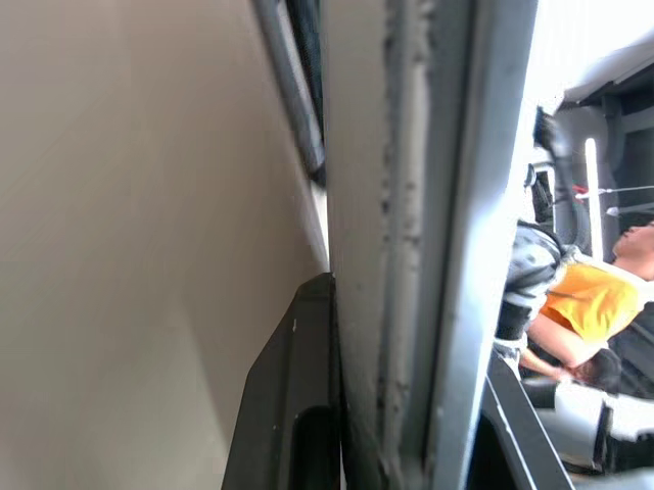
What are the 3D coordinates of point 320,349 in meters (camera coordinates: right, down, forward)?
(-0.001, 0.017, 0.066)

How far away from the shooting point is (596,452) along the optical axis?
1.085 ft

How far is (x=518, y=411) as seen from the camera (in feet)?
0.209

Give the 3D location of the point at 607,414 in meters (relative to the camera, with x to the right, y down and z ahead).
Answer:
(0.243, 0.149, 0.345)

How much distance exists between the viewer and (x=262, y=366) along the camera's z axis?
0.214 feet

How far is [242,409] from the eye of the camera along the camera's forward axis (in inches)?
2.39

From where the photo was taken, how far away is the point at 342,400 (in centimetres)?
6.4

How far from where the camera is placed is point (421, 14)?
4.3 centimetres

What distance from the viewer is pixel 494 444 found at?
6.0 centimetres

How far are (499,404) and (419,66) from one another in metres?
0.052

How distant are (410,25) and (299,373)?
5.1 cm

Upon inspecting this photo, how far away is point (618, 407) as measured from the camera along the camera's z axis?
35.1 cm

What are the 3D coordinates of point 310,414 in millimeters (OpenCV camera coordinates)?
(-3, 26, 61)

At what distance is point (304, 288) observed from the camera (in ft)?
0.260
